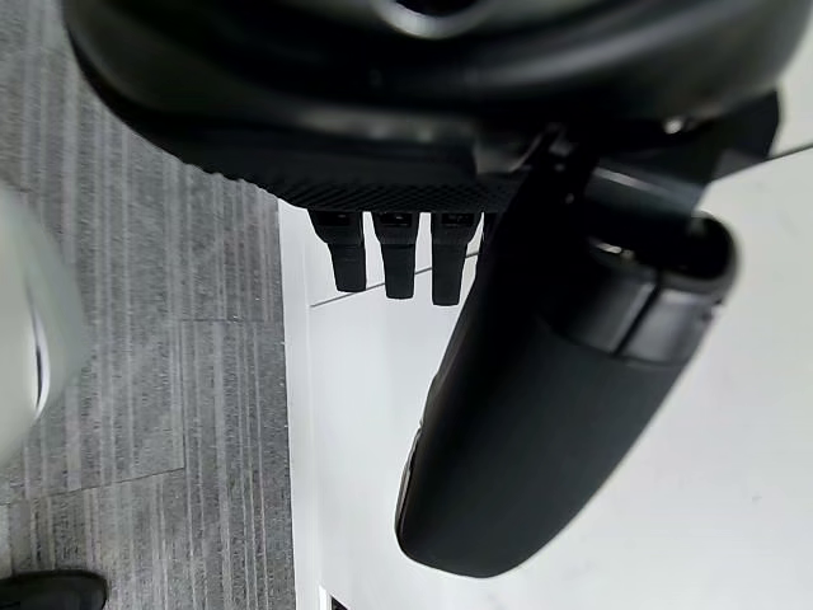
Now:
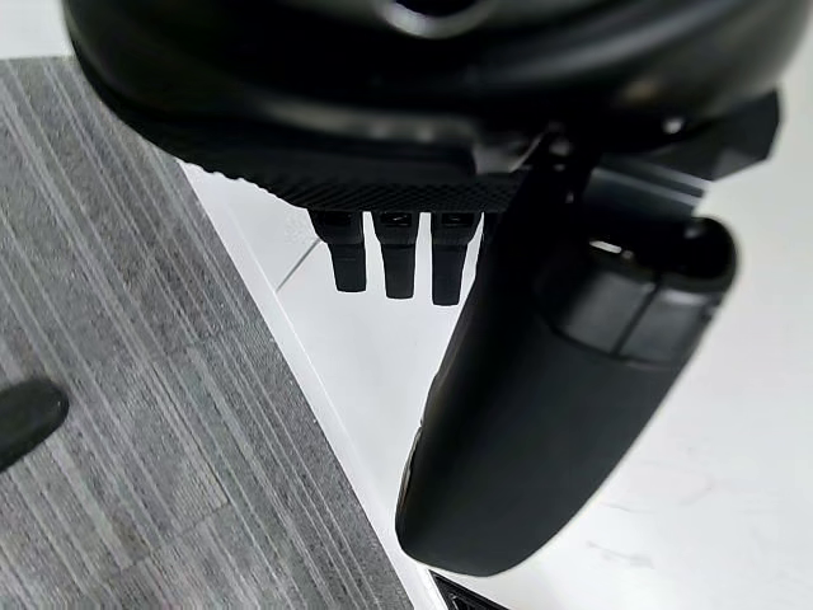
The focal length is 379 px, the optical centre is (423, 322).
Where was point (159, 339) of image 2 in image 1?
[195, 305]
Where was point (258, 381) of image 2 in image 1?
[256, 372]
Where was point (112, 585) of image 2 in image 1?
[54, 501]
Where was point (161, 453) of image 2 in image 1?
[151, 401]
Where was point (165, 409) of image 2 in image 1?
[172, 365]
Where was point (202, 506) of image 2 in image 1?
[161, 462]
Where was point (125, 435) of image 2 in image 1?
[130, 373]
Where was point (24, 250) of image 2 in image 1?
[125, 192]
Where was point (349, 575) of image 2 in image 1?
[255, 582]
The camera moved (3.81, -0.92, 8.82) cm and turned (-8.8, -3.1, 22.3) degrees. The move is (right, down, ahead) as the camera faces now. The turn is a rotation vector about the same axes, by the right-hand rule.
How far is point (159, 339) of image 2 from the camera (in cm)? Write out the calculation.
In image 1: (195, 305)
Lens distortion: small
Without the rotation = (195, 305) rotated by (8.8, 3.1, -22.3) degrees = (221, 331)
Disparity in x = 221 - 159 = 62 px
Pixels from centre = 221 - 423 = -202 px
Depth = (focal length * move right - pixels from centre * move ahead) / disparity = (379 * 3.81 - (-202) * 8.82) / 62 = (1443.99 - (-1781.64)) / 62 = 3225.63 / 62 = 52.0 cm
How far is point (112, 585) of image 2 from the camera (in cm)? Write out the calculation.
In image 1: (54, 501)
Lens distortion: small
Without the rotation = (54, 501) rotated by (8.8, 3.1, -22.3) degrees = (190, 535)
Disparity in x = 190 - 112 = 78 px
Pixels from centre = 190 - 423 = -233 px
Depth = (focal length * move right - pixels from centre * move ahead) / disparity = (379 * 3.81 - (-233) * 8.82) / 78 = (1443.99 - (-2055.06)) / 78 = 3499.05 / 78 = 44.9 cm
